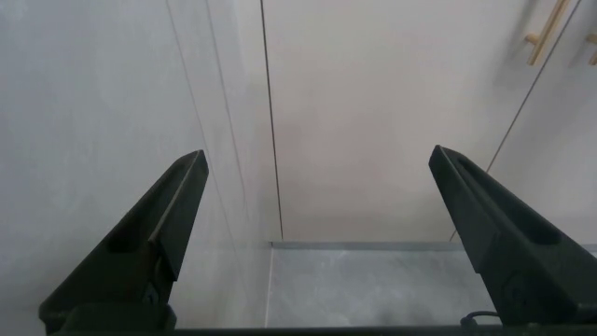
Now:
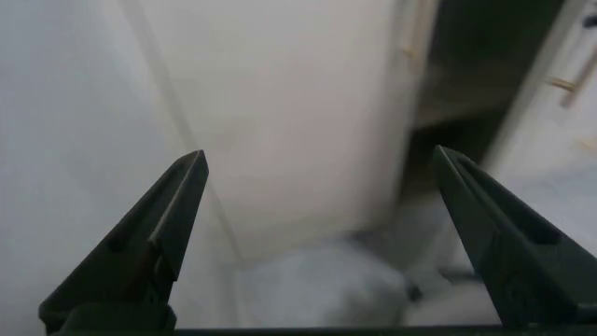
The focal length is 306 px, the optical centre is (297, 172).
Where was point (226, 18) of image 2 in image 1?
out of view
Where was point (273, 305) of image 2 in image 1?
[304, 296]
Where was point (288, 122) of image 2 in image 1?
[374, 98]
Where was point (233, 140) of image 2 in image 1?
[313, 104]
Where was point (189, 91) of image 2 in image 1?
[285, 39]
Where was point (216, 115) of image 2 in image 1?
[304, 72]
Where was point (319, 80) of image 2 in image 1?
[420, 57]
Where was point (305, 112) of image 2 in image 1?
[395, 91]
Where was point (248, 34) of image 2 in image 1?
out of view
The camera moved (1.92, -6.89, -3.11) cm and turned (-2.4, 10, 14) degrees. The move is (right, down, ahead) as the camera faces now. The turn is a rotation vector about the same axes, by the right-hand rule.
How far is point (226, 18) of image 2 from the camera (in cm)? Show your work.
In image 1: out of view, so can't triangulate
Depth by eye ≈ 38.0 cm
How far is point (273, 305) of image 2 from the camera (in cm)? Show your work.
In image 1: (304, 296)
Lens distortion: small
With the camera's turn undone = (304, 296) rotated by (2.4, -10, -14) degrees = (279, 283)
Disparity in y = 283 − 305 = -22 px
Pixels from centre = 283 − 172 = 111 px
Depth = (focal length × move down − pixels from centre × move ahead) ÷ disparity = (306 × (-6.89) − 111 × (-3.11)) ÷ (-22) = (-2108.34 − (-345.21)) ÷ (-22) = -1763.13 ÷ (-22) = 80.1 cm
